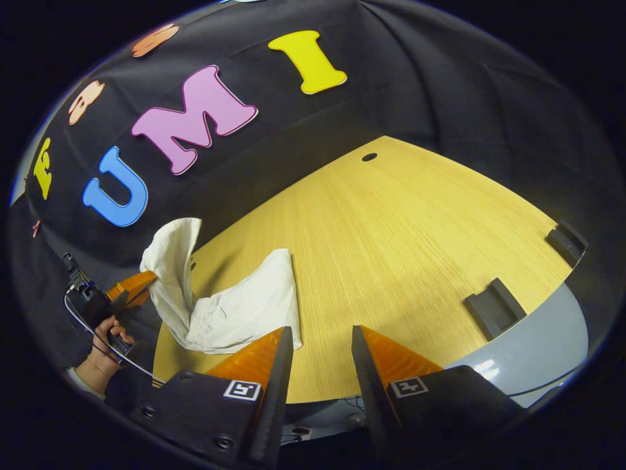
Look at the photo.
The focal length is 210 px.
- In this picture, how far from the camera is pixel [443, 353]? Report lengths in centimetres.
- around 18.2 cm
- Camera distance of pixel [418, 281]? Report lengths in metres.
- around 0.285 m
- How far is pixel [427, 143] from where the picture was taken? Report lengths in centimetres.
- around 64.8 cm
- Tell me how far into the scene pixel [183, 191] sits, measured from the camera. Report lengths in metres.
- around 0.660 m
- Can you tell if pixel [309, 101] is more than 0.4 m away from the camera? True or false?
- true
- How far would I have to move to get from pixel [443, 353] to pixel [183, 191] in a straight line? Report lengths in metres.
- around 0.877 m
